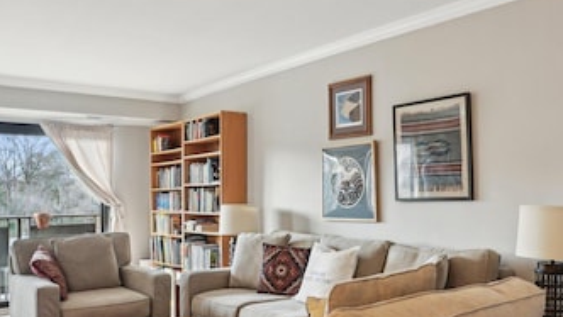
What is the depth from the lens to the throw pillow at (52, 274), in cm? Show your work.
Edge pixels: (30, 257), (68, 292)
Real span across the view ≈ 37.9 cm
Span in pixels = √((68 − 30)² + (292 − 257)²) = 52 px
Focal length ≈ 540 px
Depth = focal length × real span / span in pixels = 540 × 37.9 / 52 = 393.6 cm
